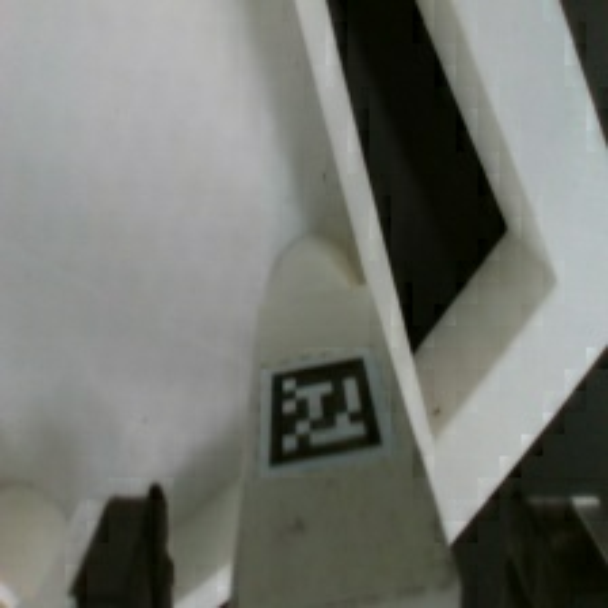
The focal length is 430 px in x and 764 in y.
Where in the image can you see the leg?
[329, 408]

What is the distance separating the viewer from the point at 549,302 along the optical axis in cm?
11.7

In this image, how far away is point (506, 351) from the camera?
0.393 feet

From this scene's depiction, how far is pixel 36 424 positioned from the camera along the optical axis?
14.6 cm

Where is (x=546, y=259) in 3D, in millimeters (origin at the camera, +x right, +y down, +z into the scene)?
(64, -6, 116)

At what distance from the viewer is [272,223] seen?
13.5 centimetres

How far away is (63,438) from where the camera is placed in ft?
0.482

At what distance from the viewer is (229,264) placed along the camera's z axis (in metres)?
0.137

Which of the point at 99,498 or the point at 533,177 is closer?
the point at 533,177

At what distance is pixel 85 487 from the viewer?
0.496 feet

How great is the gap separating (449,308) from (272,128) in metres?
0.067

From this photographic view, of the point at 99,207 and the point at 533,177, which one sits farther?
the point at 99,207

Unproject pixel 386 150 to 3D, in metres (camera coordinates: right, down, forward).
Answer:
(0.024, -0.026, 0.133)

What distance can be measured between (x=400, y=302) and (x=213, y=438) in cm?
7.0

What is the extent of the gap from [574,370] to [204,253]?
111 millimetres

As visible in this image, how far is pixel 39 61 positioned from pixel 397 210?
10.9cm

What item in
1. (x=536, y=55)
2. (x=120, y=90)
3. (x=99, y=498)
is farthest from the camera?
(x=99, y=498)

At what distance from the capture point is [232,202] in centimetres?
13.3
